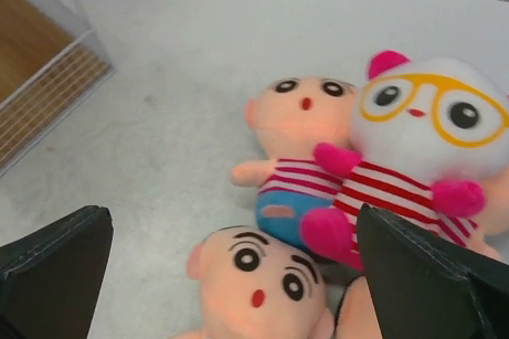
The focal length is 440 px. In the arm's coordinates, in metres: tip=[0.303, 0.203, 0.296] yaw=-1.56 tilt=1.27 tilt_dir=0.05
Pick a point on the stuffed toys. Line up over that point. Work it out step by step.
Stuffed toys: pixel (258, 295)
Going straight down, the gripper lands at: (256, 281)
Offset right in the picture ≈ 0.002 m
Offset up in the picture ≈ -0.010 m
Picture right, in the arm's axes = (cos(yaw), sin(yaw)) = (cos(-1.56), sin(-1.56)) = (0.011, -1.000)
Picture up, in the arm's axes = (-sin(yaw), cos(yaw)) = (1.000, 0.011)
Move = offset right × picture right + offset up × picture up = 0.002 × (0.011, -1.000) + (-0.010) × (1.000, 0.011) = (-0.010, -0.002) m
Target = tip + move = (0.303, 0.203) + (-0.010, -0.002) = (0.293, 0.201) m
Length of the move = √((-0.010)² + (-0.002)²) = 0.010 m
Lined up before moving (within 0.02 m)? 0.010 < 0.02, so yes
